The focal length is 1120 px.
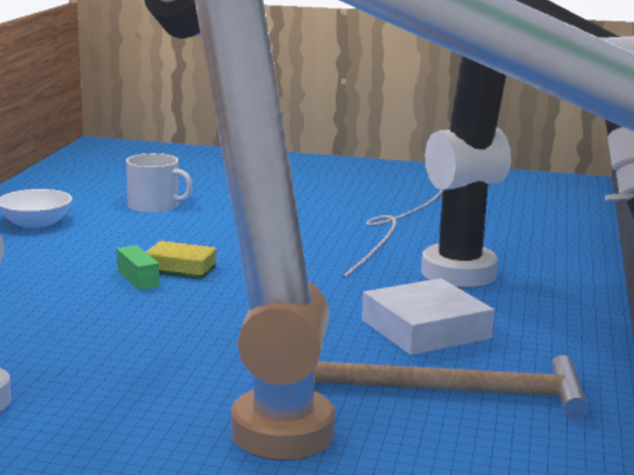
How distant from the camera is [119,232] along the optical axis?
180.5cm

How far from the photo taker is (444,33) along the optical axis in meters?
1.015

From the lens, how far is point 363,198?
202.2 centimetres

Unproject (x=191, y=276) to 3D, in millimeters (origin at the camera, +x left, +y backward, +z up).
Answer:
(183, -1618, -57)

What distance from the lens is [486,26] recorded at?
1.005m

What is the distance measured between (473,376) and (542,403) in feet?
0.272

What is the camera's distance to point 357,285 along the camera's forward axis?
1.614 metres

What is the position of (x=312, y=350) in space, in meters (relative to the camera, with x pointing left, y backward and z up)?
(0.004, -1.103, -0.111)

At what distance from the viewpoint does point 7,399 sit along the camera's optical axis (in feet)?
4.012

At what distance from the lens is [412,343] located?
1387mm

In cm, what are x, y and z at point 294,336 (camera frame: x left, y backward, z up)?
(2.2, -110.0, -9.7)

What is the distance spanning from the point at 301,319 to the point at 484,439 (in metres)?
0.257

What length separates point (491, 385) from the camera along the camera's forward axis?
1288 mm

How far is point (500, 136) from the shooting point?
1587 millimetres
